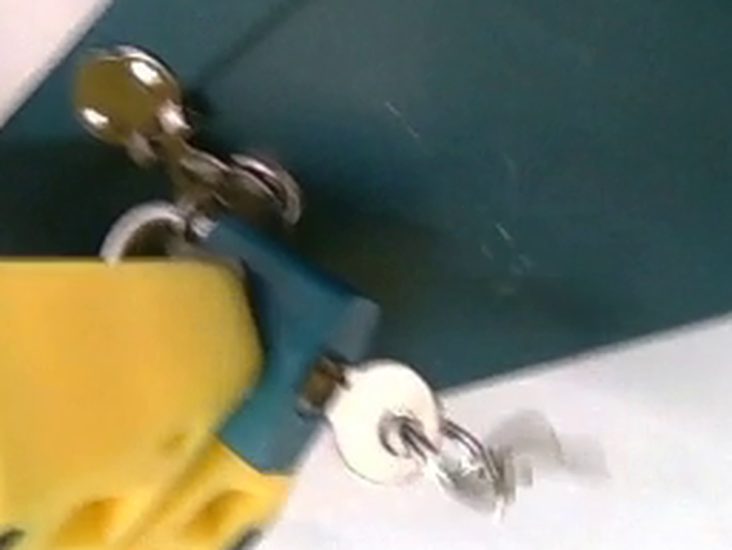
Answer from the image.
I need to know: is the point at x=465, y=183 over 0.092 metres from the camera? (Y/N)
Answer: Y.
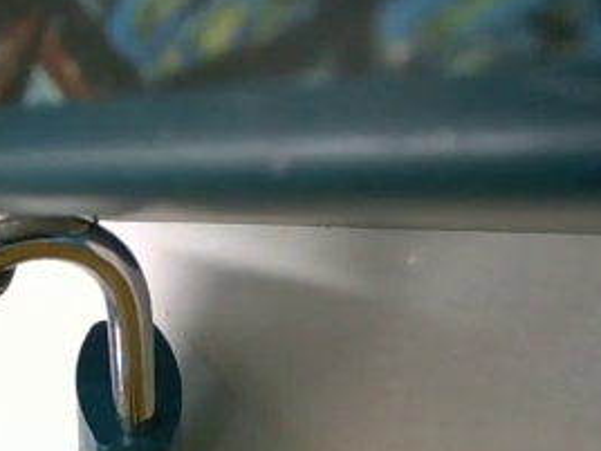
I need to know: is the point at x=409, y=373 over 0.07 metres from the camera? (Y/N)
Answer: Y.
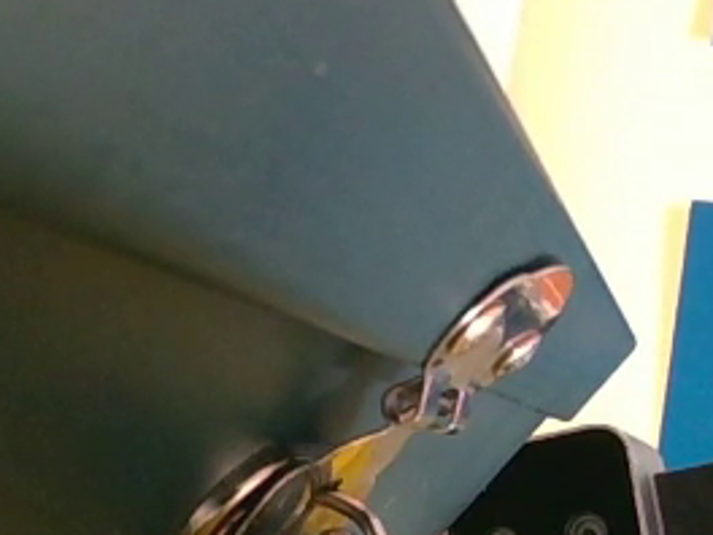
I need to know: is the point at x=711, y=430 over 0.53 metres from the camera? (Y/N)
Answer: Y.
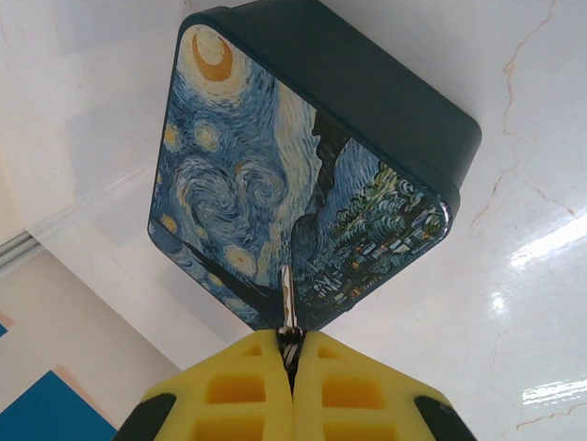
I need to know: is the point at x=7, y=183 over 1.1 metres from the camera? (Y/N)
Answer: N.
